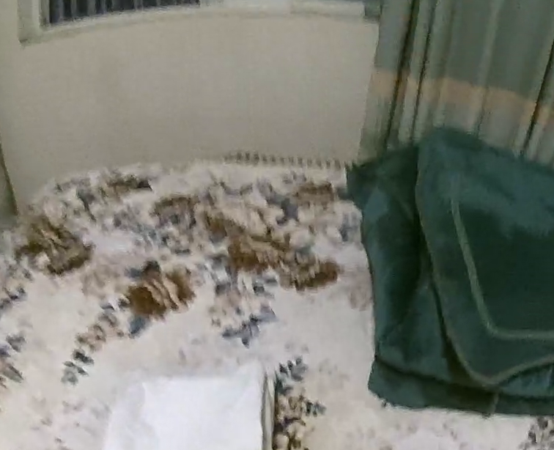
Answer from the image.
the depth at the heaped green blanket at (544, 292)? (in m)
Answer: 0.565 meters
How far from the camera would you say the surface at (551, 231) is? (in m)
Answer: 0.647 meters
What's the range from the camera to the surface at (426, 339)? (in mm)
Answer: 598 millimeters
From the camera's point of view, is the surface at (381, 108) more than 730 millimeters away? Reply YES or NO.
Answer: YES
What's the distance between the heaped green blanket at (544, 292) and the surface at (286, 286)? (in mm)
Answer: 504 millimeters
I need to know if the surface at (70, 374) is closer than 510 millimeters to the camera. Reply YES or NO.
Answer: NO
